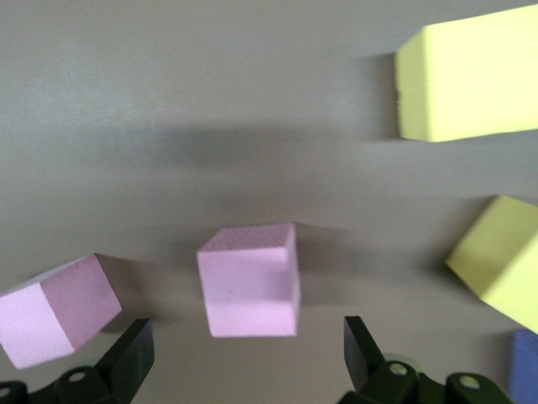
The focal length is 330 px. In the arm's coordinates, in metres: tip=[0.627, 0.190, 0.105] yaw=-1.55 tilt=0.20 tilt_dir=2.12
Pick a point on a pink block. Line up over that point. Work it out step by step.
Pink block: at (250, 279)
Going straight down, the gripper lands at: (265, 282)
Error right in the image ≈ -0.010 m
Error up in the image ≈ 0.001 m
Image right, in the arm's axes = (cos(yaw), sin(yaw)) = (cos(-1.55), sin(-1.55)) = (0.021, -1.000)
Image up, in the arm's axes = (-sin(yaw), cos(yaw)) = (1.000, 0.021)
Move = error right × image right + error up × image up = -0.010 × (0.021, -1.000) + 0.001 × (1.000, 0.021) = (0.001, 0.010) m
Target = tip + move = (0.627, 0.190) + (0.001, 0.010) = (0.628, 0.200) m
Distance to move = √(0.001² + 0.010²) = 0.010 m
Already lined up (within 0.02 m)? 0.010 < 0.02, so yes
